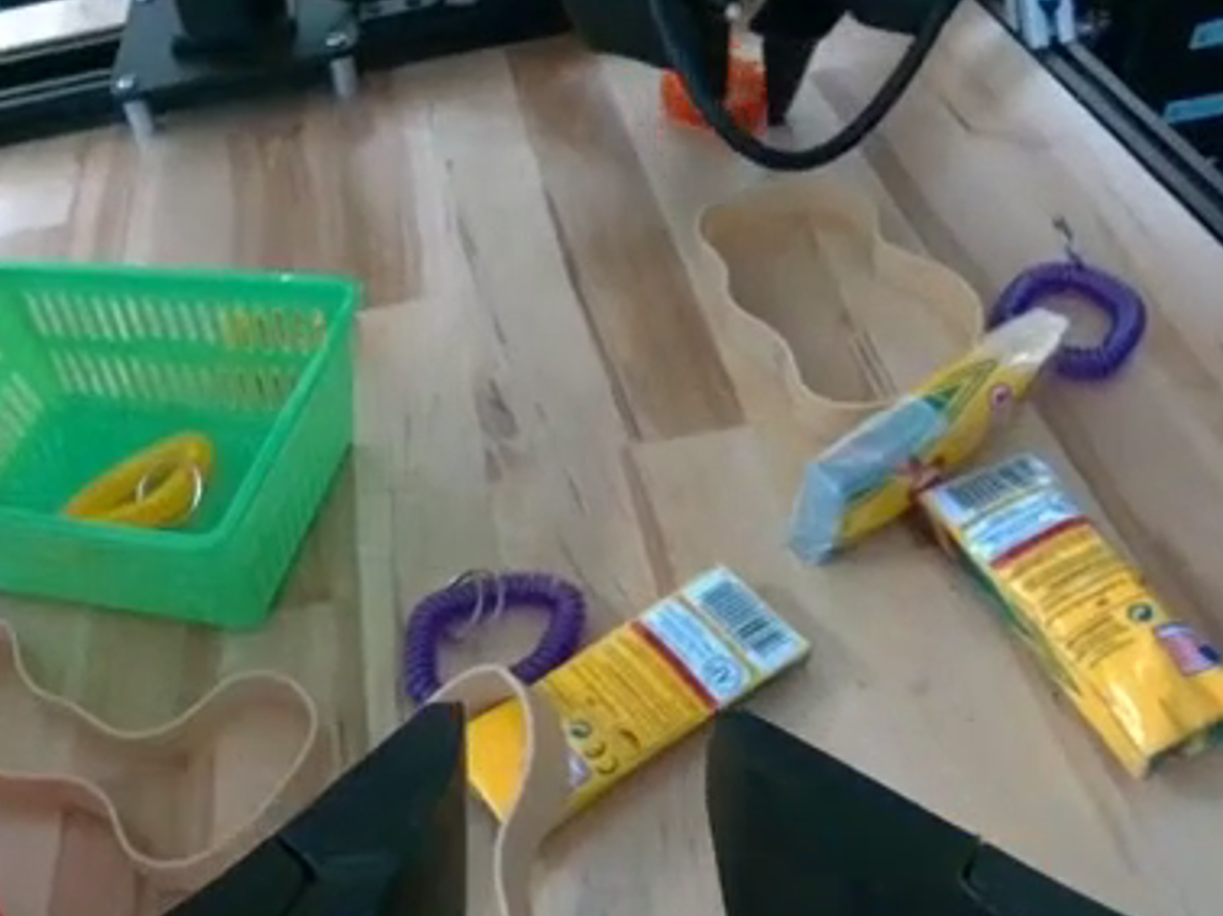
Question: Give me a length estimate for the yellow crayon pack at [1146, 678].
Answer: 93 mm or so.

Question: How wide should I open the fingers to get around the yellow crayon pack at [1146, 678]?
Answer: That'd be about 31 mm.

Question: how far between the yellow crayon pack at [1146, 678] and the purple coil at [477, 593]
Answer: It's about 174 mm.

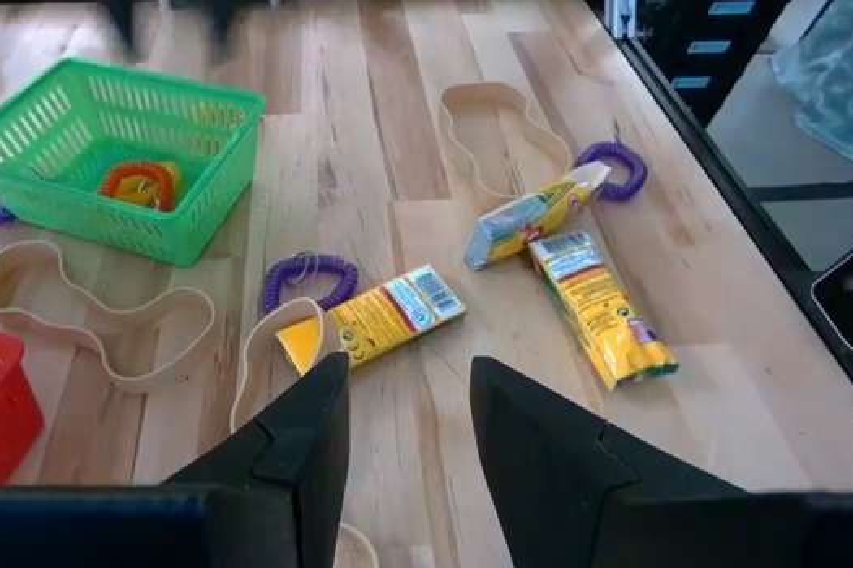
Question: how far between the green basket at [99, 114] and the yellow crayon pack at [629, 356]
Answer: It's about 371 mm.

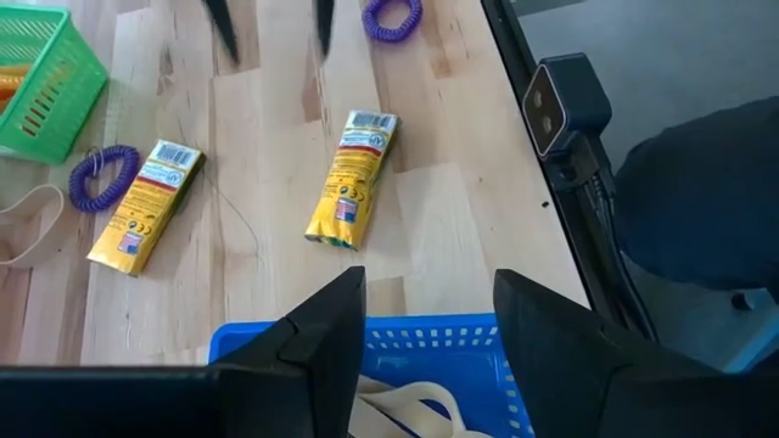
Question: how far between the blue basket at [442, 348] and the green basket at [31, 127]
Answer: It's about 317 mm.

